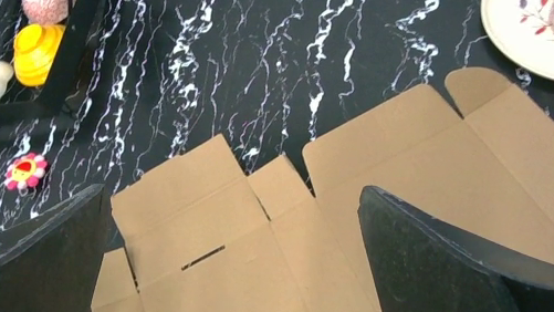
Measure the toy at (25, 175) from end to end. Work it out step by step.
Physical span ≈ 6.0 cm
Opposite edges: (22, 189), (31, 152)
Span in pixels = √((31 - 22)² + (189 - 152)²) = 38 px
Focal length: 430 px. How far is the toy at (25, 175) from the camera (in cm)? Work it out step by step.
Depth = focal length · physical span / span in pixels = 430 · 6.0 / 38 = 67.9 cm
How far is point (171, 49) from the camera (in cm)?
67.5
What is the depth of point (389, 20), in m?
0.55
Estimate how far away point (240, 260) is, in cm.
48.6
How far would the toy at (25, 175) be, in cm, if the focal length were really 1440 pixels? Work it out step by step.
Depth = focal length · physical span / span in pixels = 1440 · 6.0 / 38 = 227.4 cm
